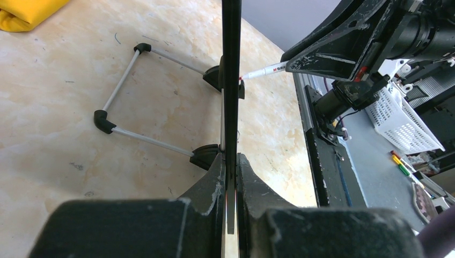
- To get my fingers lined up with the white marker, which way and how far do I move sideways?
- 5.6 centimetres to the right
- how far ahead along the gripper direction is the white marker
- 15.3 centimetres
